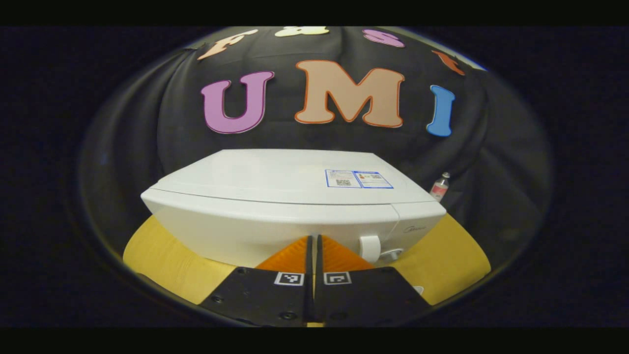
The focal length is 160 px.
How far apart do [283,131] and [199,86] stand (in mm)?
437

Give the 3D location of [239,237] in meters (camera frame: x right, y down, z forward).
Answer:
(-0.082, 0.071, 0.145)

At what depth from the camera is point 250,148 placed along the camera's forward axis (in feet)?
1.670

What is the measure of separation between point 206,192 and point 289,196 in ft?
0.328

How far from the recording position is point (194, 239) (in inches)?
6.49

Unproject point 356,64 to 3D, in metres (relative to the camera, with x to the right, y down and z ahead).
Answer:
(0.131, -0.414, 0.355)

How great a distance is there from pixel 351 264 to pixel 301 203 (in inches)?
3.17

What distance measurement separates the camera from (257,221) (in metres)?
0.128

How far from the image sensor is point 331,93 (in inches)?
16.08

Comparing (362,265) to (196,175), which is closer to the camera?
(362,265)

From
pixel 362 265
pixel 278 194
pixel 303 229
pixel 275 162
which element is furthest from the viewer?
pixel 275 162

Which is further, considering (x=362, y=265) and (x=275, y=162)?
(x=275, y=162)

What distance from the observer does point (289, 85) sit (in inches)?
15.80

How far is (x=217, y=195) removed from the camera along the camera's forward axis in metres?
0.149

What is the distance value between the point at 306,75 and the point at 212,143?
17.21 inches

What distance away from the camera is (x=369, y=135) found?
0.482 meters

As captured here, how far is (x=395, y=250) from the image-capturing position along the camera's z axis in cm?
17.6

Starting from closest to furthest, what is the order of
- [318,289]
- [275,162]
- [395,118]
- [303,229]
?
[318,289] → [303,229] → [275,162] → [395,118]

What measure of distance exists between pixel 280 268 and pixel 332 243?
0.053 metres

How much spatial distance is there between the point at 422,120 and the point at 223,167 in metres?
0.622

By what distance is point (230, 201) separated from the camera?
0.464ft

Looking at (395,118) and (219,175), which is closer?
(219,175)

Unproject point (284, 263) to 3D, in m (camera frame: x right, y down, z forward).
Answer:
(-0.021, 0.066, 0.093)
